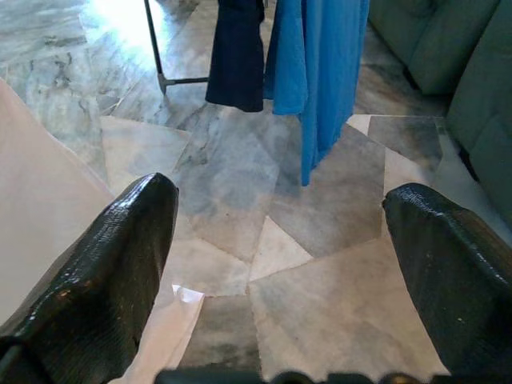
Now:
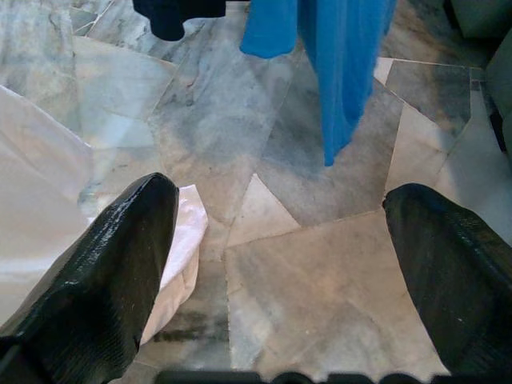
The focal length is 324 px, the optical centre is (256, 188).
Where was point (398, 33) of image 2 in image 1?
[370, 95]
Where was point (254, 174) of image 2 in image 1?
[267, 216]
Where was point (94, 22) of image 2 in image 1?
[117, 104]
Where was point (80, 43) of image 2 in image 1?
[106, 121]
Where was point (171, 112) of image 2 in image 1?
[188, 170]
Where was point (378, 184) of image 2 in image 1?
[375, 216]
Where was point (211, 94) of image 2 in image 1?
[222, 153]
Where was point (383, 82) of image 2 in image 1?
[365, 133]
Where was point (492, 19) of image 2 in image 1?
[442, 80]
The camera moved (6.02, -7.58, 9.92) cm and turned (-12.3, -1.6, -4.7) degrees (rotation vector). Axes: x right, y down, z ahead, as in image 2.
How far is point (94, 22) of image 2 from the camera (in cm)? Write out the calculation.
Same point in image 1: (117, 104)
Lens distortion: small
Without the rotation = (117, 104) rotated by (12.3, 1.6, 4.7) degrees = (127, 14)
Parallax in x = 127 - 94 = 33 px
Pixels from centre = 127 - 256 = -129 px
Depth = (focal length · move right - pixels from centre · move ahead) / parallax = (324 · 6.02 - (-129) · 9.92) / 33 = (1950.48 - (-1279.68)) / 33 = 3230.16 / 33 = 97.9 cm
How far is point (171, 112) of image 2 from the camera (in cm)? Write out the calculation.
Same point in image 1: (188, 170)
Lens distortion: small
Without the rotation = (188, 170) rotated by (12.3, 1.6, 4.7) degrees = (200, 93)
Parallax in x = 200 - 171 = 29 px
Pixels from centre = 200 - 256 = -56 px
Depth = (focal length · move right - pixels from centre · move ahead) / parallax = (324 · 6.02 - (-56) · 9.92) / 29 = (1950.48 - (-555.52)) / 29 = 2506 / 29 = 86.4 cm
